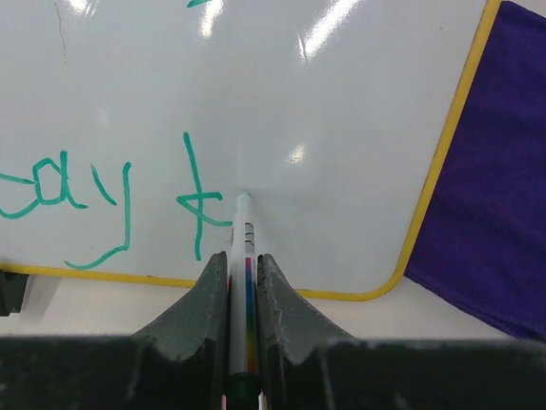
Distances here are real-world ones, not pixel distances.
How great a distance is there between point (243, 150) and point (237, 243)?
8.1 centimetres

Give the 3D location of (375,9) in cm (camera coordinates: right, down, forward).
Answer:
(4.7, -8.9, 19.2)

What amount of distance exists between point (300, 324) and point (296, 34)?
152mm

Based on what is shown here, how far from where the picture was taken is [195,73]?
0.200 m

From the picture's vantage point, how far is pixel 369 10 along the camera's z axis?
19.2 cm

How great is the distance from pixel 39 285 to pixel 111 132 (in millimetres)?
130

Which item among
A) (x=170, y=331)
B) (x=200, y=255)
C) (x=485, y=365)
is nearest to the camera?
(x=485, y=365)

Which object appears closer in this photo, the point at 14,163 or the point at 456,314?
the point at 14,163

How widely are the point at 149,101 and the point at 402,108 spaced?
129 millimetres

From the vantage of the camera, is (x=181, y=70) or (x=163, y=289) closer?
(x=181, y=70)

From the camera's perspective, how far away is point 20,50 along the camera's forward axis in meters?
0.189

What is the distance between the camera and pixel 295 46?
19.7 centimetres

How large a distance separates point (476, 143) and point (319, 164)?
6.84 inches

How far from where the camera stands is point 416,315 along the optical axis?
285mm

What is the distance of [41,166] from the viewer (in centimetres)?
21.7

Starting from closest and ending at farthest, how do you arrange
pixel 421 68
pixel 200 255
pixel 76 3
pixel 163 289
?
pixel 76 3 → pixel 421 68 → pixel 200 255 → pixel 163 289

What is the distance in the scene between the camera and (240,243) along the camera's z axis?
0.151m

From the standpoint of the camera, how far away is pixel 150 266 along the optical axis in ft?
0.819

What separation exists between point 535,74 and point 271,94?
279 millimetres

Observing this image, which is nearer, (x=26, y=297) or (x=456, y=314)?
(x=26, y=297)

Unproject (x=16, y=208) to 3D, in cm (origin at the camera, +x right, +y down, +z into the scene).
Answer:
(-14.7, 0.2, 22.7)

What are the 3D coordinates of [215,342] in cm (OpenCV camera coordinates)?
(-1.1, 2.7, 7.9)

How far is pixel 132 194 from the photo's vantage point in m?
0.227
